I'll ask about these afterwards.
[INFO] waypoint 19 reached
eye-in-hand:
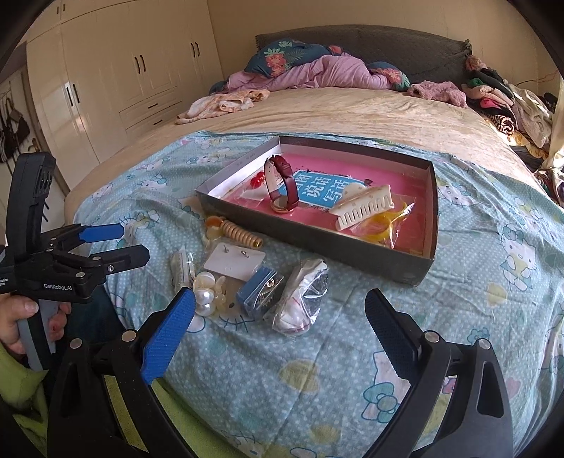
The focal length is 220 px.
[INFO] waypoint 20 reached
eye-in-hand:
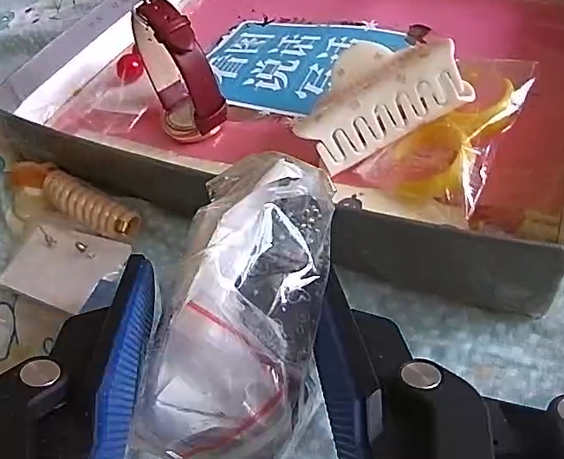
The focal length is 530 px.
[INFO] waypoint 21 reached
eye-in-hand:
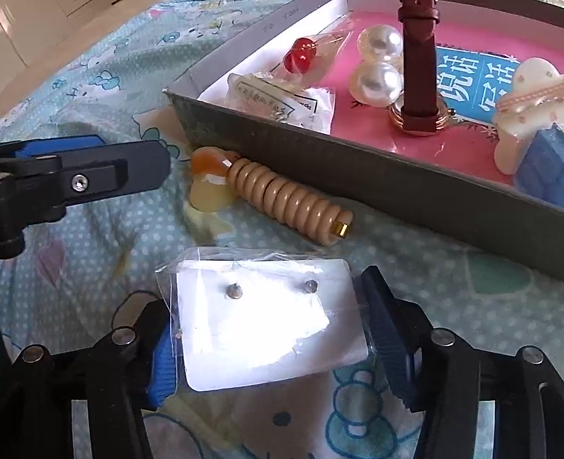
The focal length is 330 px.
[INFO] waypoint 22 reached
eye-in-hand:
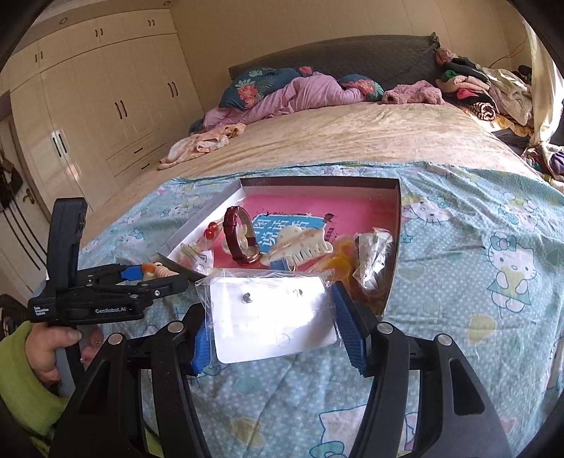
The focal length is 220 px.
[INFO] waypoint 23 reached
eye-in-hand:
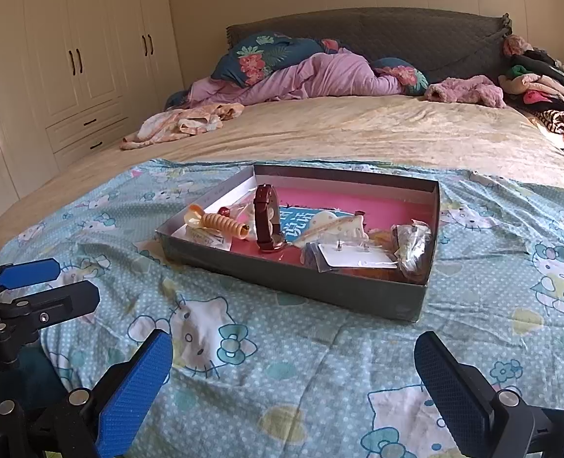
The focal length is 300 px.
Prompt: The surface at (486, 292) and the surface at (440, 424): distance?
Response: Roughly 14.0 cm.

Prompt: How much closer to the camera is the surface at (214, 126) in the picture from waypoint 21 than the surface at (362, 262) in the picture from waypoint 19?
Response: 4.3 cm.

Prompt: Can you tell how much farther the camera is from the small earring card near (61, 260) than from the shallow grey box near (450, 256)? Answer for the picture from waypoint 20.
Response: Roughly 6.1 cm.

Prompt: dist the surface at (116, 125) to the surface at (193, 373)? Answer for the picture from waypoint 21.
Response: Roughly 21.1 cm.

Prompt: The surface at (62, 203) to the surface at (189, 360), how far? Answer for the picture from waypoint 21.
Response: Roughly 6.0 cm.

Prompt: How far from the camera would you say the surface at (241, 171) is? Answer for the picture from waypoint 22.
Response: Roughly 56.7 cm.

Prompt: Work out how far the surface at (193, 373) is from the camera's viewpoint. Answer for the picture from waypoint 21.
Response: Roughly 9.1 cm.

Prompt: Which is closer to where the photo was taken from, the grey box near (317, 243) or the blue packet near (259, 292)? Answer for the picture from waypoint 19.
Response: The blue packet.

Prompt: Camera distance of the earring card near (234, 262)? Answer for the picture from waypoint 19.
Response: Roughly 22.8 cm.

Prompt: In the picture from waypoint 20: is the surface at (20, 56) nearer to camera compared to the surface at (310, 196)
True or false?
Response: False.

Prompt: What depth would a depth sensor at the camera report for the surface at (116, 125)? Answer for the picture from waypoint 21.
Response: Roughly 22.5 cm.

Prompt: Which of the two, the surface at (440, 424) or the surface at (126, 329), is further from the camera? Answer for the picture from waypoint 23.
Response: The surface at (126, 329).

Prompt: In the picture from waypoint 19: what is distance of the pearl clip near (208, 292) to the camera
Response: Roughly 18.4 cm.

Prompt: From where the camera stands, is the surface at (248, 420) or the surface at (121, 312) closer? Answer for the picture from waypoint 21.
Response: The surface at (248, 420).

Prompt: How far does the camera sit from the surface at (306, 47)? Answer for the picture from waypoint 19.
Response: Roughly 113.8 cm.

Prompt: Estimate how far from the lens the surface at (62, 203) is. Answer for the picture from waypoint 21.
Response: Roughly 8.1 cm.

